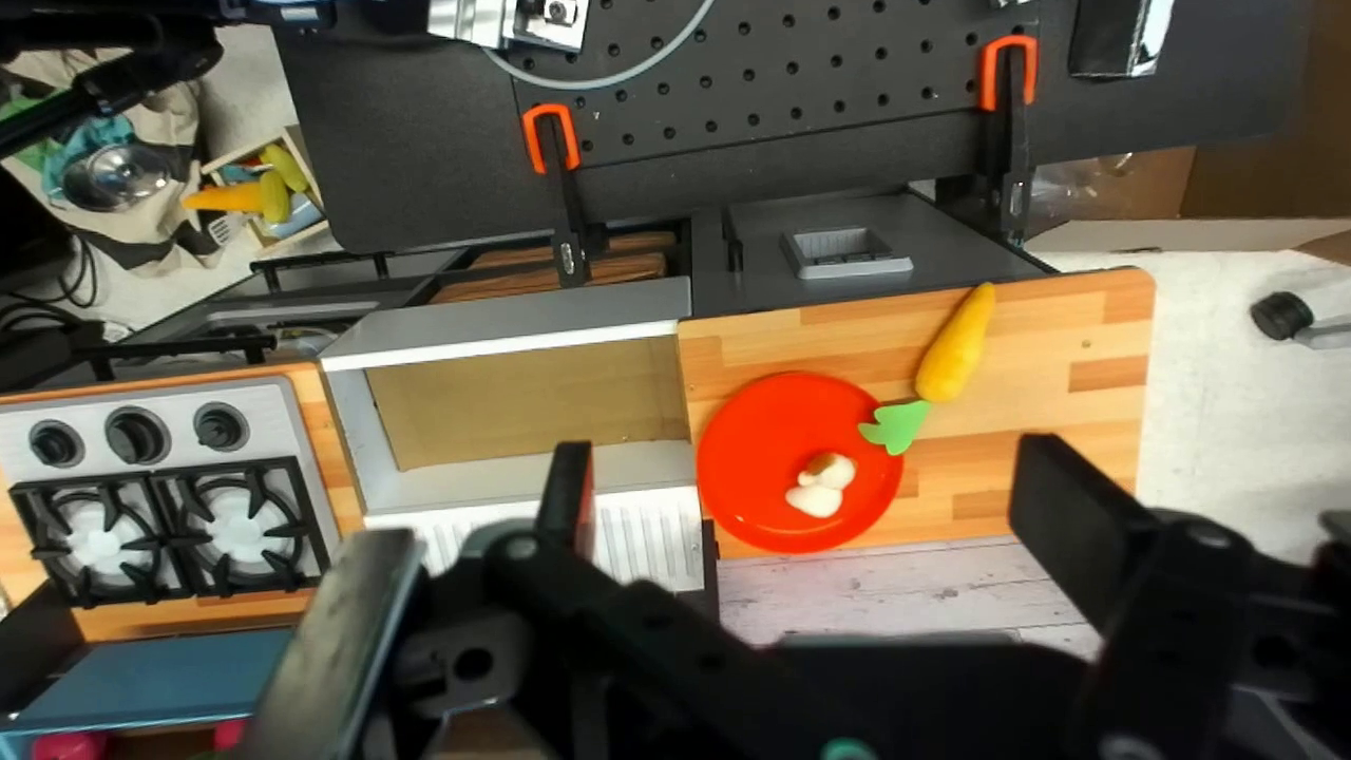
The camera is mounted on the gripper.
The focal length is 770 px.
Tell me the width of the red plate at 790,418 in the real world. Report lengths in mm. 158 mm
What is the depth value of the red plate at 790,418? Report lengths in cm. 69.4 cm
